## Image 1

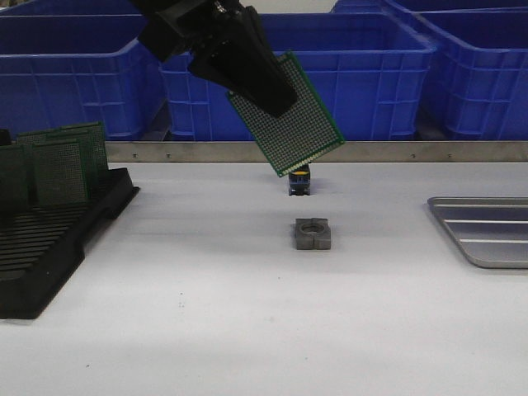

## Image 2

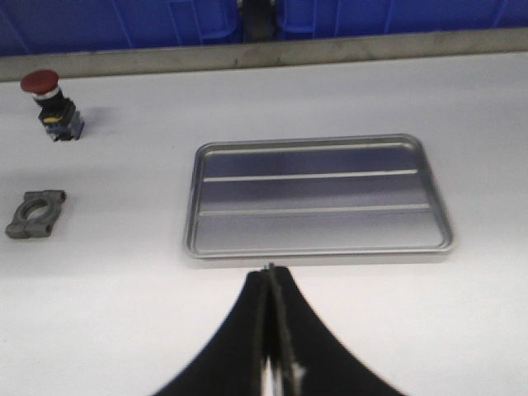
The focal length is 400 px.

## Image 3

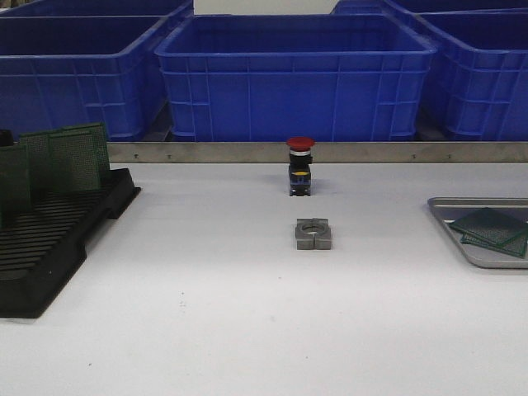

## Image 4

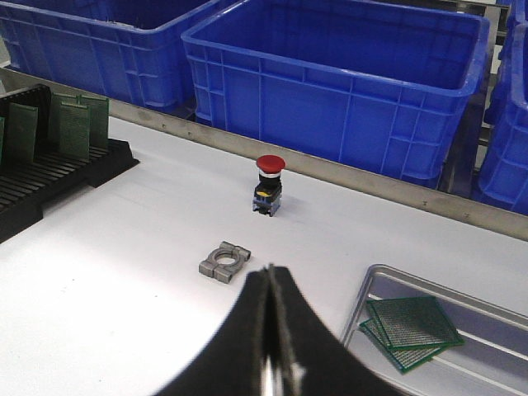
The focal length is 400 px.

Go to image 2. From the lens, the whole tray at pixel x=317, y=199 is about thirty-eight centimetres away.
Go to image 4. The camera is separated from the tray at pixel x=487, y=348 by thirty-nine centimetres.
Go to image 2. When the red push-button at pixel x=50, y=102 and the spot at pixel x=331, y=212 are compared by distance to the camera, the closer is the spot at pixel x=331, y=212.
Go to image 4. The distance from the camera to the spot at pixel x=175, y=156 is sixty-six centimetres.
